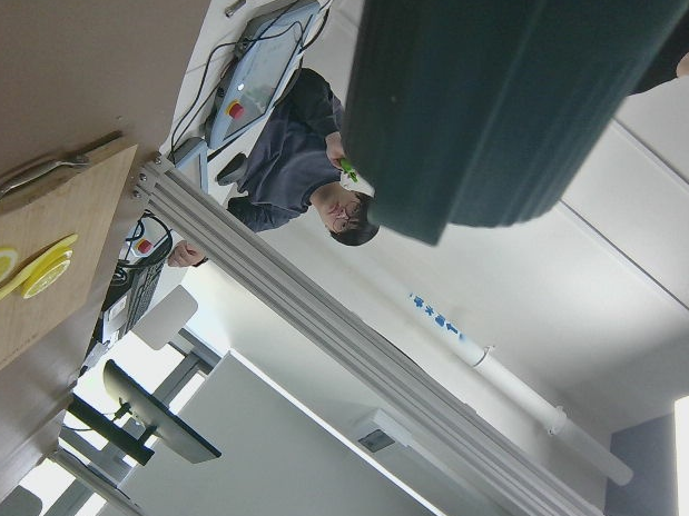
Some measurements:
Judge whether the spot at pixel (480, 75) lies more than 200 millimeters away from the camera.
No.
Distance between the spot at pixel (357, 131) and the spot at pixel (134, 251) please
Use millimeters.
Just about 1043 millimeters.
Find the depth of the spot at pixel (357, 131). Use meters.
I'd say 0.143 meters.
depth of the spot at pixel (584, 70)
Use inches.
The spot at pixel (584, 70) sits about 4.3 inches away.
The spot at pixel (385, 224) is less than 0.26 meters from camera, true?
Yes.
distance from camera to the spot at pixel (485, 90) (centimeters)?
About 11.4 centimeters.
